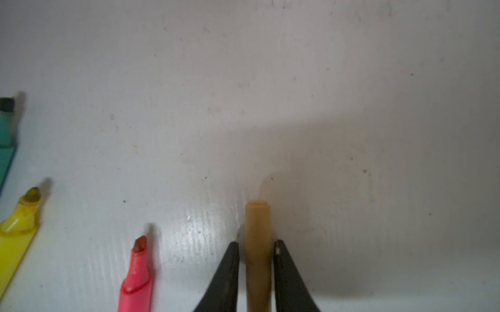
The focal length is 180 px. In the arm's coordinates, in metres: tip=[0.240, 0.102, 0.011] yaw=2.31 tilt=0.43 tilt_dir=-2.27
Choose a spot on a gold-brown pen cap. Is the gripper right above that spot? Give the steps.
Gold-brown pen cap: pixel (257, 224)
Where the gripper would land: (254, 251)
Gap right in the picture ≈ 0.003 m
Gap up in the picture ≈ 0.016 m
Picture right, in the arm's axes = (cos(yaw), sin(yaw)) = (cos(2.31), sin(2.31)) = (-0.674, 0.739)
Picture up, in the arm's axes = (-sin(yaw), cos(yaw)) = (-0.739, -0.674)
Move = gap right × picture right + gap up × picture up = 0.003 × (-0.674, 0.739) + 0.016 × (-0.739, -0.674) = (-0.014, -0.009) m
Goal = tip + move = (0.240, 0.102) + (-0.014, -0.009) = (0.226, 0.093) m
Distance to move = √((-0.014)² + (-0.009)²) = 0.017 m
Lined up (within 0.02 m)? 0.017 < 0.02, so yes
